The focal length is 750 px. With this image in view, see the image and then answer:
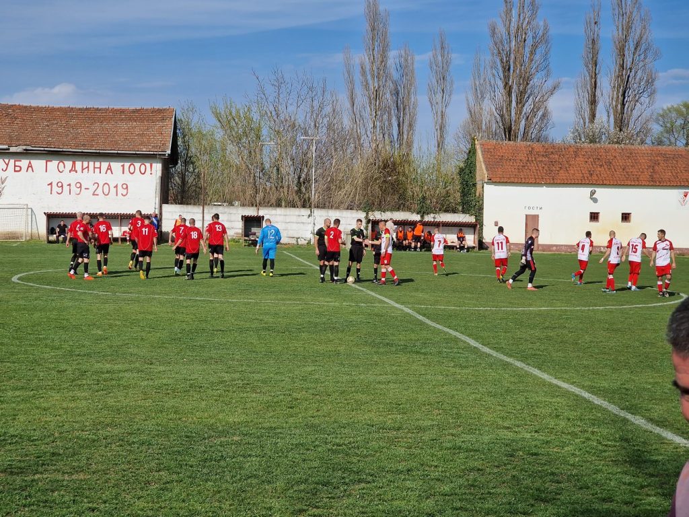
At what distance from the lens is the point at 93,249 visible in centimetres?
3500

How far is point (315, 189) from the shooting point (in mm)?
55812

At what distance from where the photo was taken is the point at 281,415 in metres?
6.89

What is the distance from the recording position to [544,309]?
1639cm

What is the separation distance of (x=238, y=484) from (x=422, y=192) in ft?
173

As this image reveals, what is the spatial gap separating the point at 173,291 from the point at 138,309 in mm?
3799

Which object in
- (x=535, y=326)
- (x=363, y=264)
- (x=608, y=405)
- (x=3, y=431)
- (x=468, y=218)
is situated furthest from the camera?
(x=468, y=218)

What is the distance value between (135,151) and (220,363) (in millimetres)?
39636

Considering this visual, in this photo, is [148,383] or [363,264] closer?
[148,383]

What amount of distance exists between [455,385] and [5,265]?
2070 cm

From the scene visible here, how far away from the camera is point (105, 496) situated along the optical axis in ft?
15.7

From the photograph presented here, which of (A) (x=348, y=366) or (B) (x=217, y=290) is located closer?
(A) (x=348, y=366)

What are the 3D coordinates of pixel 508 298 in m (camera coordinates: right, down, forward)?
(4.02, 0.98, 18.52)

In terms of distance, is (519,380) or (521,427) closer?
(521,427)

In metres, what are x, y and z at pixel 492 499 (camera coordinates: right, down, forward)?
(0.96, 1.56, 4.89)

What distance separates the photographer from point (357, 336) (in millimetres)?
11750

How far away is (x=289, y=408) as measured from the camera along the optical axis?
280 inches

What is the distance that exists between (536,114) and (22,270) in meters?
45.5

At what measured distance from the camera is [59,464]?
536cm

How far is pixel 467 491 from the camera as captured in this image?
5.04 meters

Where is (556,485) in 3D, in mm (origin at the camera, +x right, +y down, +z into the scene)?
(1460, 1561, 5188)

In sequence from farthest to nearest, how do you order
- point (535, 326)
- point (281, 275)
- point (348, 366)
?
point (281, 275), point (535, 326), point (348, 366)

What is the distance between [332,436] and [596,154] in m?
51.9
